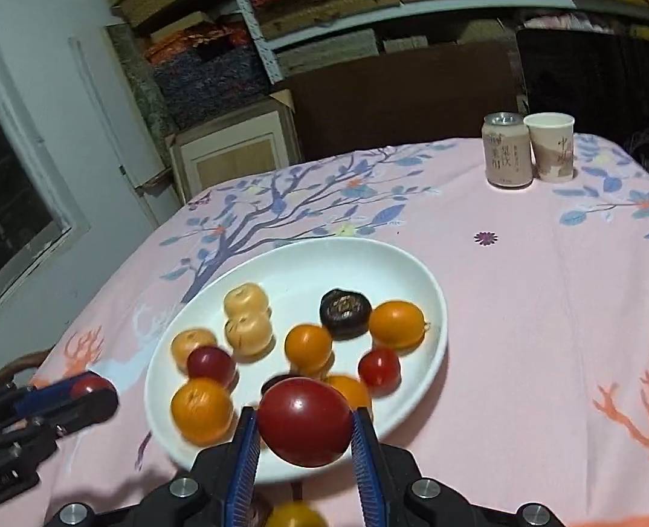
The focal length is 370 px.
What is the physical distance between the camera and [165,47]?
1.45 meters

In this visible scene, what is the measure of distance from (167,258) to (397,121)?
1.03 metres

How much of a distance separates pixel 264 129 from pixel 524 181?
1.18 m

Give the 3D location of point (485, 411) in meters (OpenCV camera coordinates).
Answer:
(0.108, 0.093, 0.214)

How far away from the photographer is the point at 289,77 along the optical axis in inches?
52.55

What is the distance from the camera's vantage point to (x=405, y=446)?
213 mm

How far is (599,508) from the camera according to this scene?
0.416 ft

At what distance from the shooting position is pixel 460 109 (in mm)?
1183

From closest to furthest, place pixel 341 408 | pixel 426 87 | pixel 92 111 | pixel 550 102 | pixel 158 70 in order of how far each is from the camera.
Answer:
pixel 341 408, pixel 550 102, pixel 426 87, pixel 92 111, pixel 158 70

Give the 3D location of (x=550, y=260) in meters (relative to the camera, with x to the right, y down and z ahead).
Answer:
(0.217, -0.011, 0.311)

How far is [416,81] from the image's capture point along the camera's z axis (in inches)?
46.91

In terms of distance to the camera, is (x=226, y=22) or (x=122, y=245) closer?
(x=122, y=245)

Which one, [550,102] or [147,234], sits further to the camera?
[147,234]

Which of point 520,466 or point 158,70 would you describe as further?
point 158,70

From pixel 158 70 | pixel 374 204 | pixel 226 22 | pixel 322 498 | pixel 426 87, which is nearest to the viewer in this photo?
pixel 322 498

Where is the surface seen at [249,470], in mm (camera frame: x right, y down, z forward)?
(-20, 55, 88)

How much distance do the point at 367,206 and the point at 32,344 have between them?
4.253ft

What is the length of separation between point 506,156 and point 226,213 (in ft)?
1.51

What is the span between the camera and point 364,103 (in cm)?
129.0

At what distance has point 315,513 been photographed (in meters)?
0.17

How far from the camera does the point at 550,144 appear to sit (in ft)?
1.31

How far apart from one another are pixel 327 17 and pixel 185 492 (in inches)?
57.11

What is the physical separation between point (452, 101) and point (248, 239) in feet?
3.37
